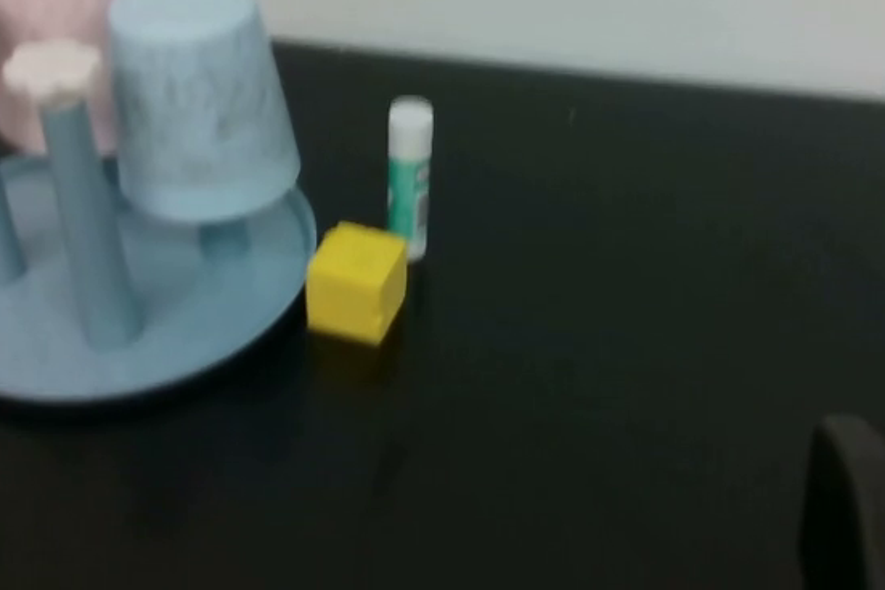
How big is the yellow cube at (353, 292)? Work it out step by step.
Real span: about 4.2 cm
Edge pixels: (342, 337), (369, 228)
Span in pixels = sqrt((369 - 342)^2 + (337 - 228)^2) = 112 px
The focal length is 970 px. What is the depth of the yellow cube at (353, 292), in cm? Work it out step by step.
Distance from the camera = focal length * real span / span in pixels = 970 * 4.2 / 112 = 36.4 cm
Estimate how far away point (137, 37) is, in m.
0.31
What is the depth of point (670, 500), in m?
0.32
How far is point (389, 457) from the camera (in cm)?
32.3
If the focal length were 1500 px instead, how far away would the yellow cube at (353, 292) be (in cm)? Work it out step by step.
Distance from the camera = focal length * real span / span in pixels = 1500 * 4.2 / 112 = 56.2 cm
